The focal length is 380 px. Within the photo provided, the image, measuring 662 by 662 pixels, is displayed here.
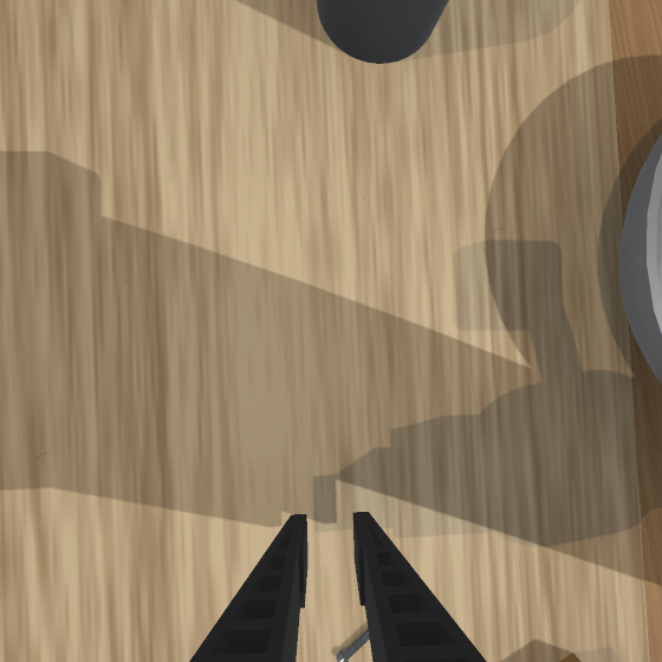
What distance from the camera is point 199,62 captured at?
14.8 centimetres

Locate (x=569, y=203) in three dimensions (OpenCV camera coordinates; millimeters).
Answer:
(98, -52, 154)

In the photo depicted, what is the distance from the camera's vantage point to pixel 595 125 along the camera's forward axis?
0.156 metres

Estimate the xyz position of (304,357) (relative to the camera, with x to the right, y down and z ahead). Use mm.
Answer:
(-10, 10, 147)

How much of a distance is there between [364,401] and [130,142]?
13.6 centimetres

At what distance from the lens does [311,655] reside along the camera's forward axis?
0.145m

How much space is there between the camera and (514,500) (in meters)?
0.150

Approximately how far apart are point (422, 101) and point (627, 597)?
217 mm

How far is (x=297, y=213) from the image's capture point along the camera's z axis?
14.9 cm

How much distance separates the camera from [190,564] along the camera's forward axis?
14.3 cm

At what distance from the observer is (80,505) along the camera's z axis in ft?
0.465

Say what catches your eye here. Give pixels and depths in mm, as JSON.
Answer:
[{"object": "bolt", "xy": [352, 648], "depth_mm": 142}]

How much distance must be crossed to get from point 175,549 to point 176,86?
179mm

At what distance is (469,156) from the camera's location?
0.153 metres
